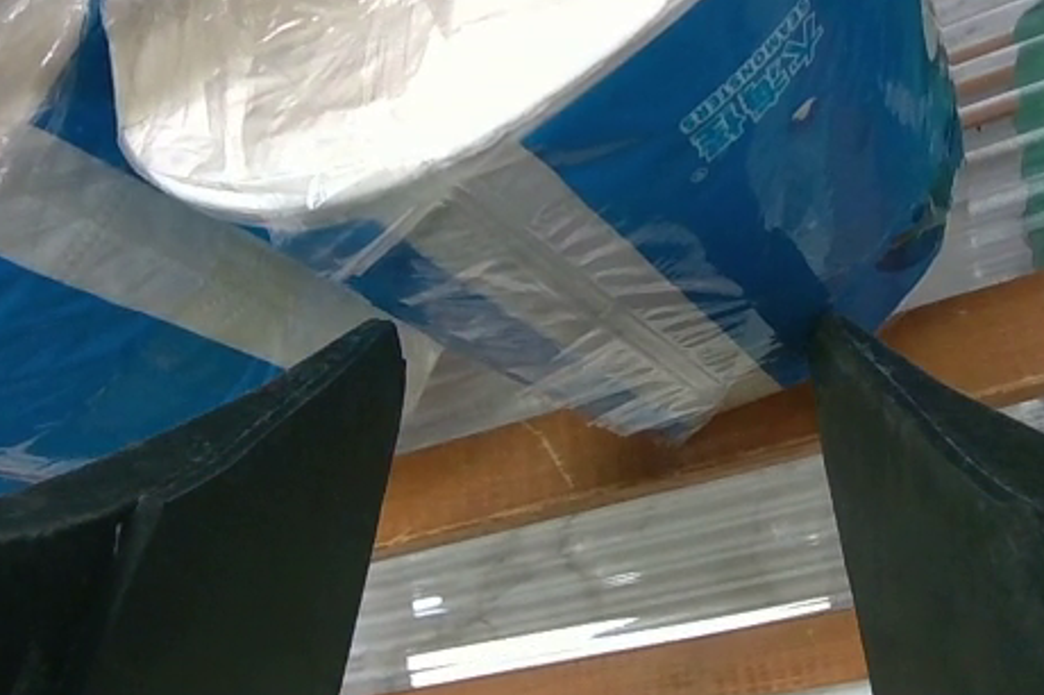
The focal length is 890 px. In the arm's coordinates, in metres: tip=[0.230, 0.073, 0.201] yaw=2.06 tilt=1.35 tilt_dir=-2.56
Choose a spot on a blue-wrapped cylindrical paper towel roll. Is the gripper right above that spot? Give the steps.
Blue-wrapped cylindrical paper towel roll: pixel (520, 10)
Where the gripper would land: (602, 342)
Error right in the picture ≈ 0.025 m (as if seen from straight overhead; perspective puts the point's pixel left of the landing spot)
Error up in the picture ≈ 0.009 m
Picture right, in the arm's axes = (cos(yaw), sin(yaw)) = (cos(2.06), sin(2.06)) = (-0.470, 0.883)
Picture up, in the arm's axes = (-sin(yaw), cos(yaw)) = (-0.883, -0.470)
Move = error right × picture right + error up × picture up = 0.025 × (-0.470, 0.883) + 0.009 × (-0.883, -0.470) = (-0.020, 0.018) m
New position = tip + move = (0.230, 0.073) + (-0.020, 0.018) = (0.210, 0.091) m
Distance to move = √((-0.020)² + 0.018²) = 0.027 m
Lined up (within 0.02 m)? 0.027 ≥ 0.02, so no
